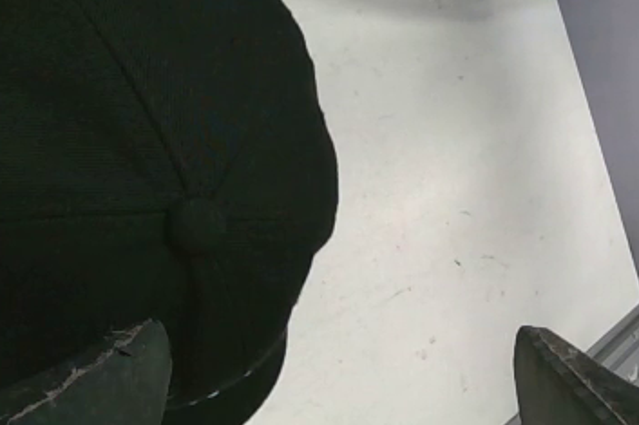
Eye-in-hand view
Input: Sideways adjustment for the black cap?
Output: Left: 7 cm.
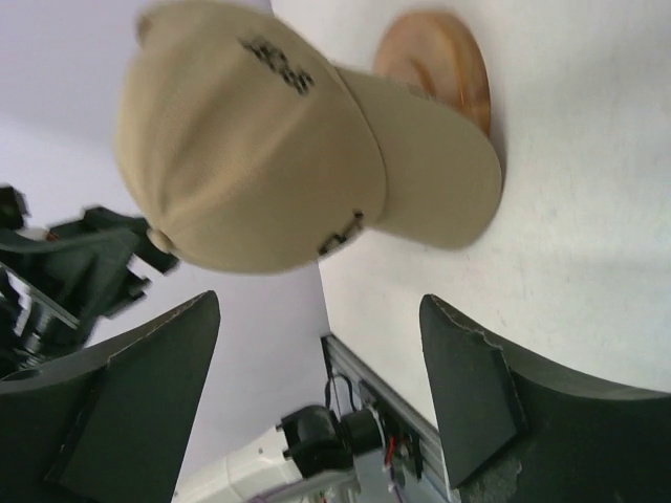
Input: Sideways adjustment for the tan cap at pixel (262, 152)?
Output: Left: 3 cm.
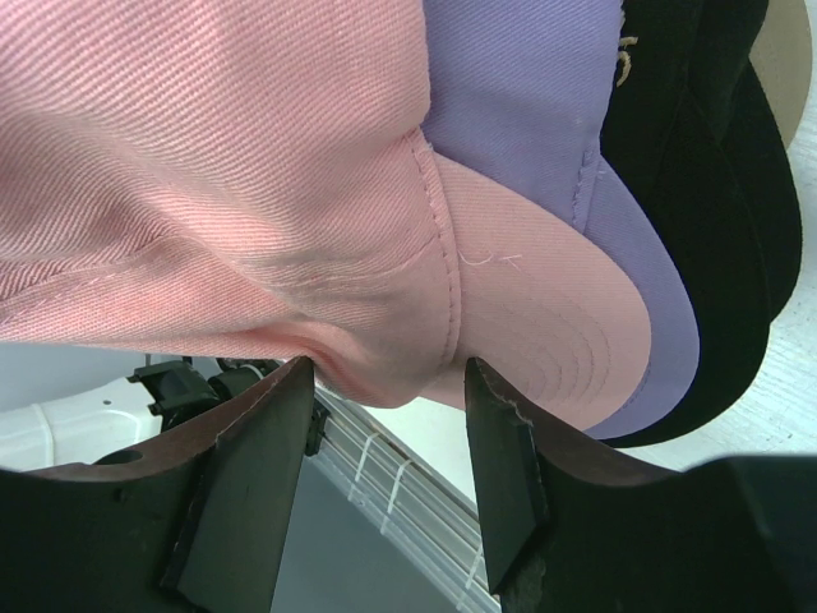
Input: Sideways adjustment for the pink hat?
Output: Left: 3 cm.
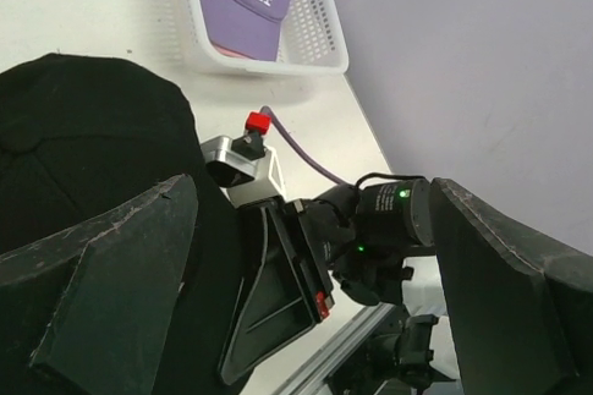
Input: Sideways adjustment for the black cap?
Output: Left: 12 cm.
